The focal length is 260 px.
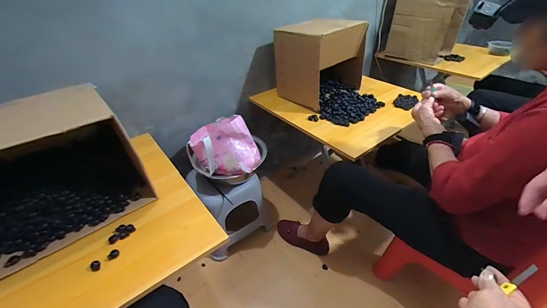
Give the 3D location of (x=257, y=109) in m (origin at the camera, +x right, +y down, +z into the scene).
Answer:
(-0.079, -0.217, 1.256)

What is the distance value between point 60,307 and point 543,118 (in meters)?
0.923

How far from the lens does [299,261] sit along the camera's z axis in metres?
1.045

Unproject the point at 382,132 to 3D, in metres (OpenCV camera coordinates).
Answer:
(0.389, -0.078, 0.927)

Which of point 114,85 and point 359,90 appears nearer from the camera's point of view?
point 114,85

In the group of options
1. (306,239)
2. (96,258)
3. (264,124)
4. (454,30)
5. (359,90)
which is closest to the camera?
(96,258)

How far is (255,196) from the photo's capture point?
41.72 inches

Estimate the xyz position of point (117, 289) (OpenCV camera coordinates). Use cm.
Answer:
(-29.7, 25.7, 49.2)

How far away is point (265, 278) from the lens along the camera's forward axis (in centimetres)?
100.3

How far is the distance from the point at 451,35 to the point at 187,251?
1854mm

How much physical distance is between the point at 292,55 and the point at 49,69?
30.31 inches

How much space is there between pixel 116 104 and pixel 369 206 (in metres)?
0.974

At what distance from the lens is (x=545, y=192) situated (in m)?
0.375

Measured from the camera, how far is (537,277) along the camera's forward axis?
1.985ft

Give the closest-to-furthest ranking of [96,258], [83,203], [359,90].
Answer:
1. [96,258]
2. [83,203]
3. [359,90]

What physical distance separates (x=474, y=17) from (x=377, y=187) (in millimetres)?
506

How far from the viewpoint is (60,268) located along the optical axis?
52.4cm

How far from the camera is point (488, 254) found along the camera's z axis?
643 millimetres

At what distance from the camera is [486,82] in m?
1.598

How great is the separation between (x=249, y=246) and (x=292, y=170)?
50.8 centimetres

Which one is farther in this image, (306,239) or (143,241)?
(306,239)

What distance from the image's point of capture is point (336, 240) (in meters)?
1.137

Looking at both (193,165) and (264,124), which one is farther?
(264,124)
